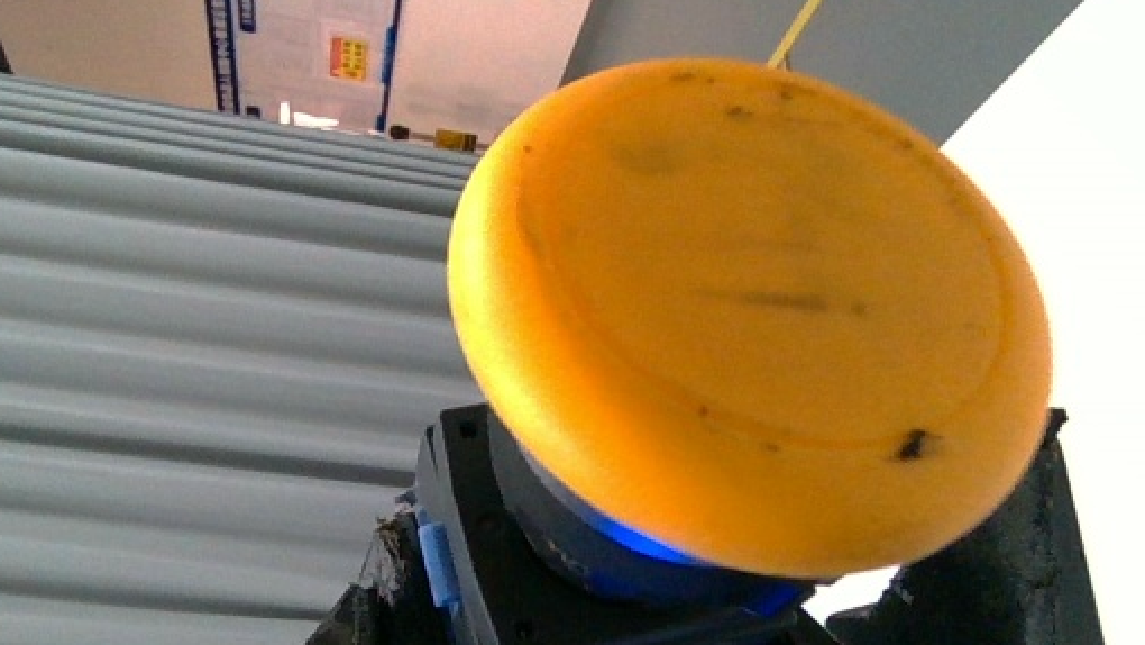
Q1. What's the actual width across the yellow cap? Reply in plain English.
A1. The true width of the yellow cap is 4.4 cm.

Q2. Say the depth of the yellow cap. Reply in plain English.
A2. The yellow cap appears at a camera distance of 6.2 cm.

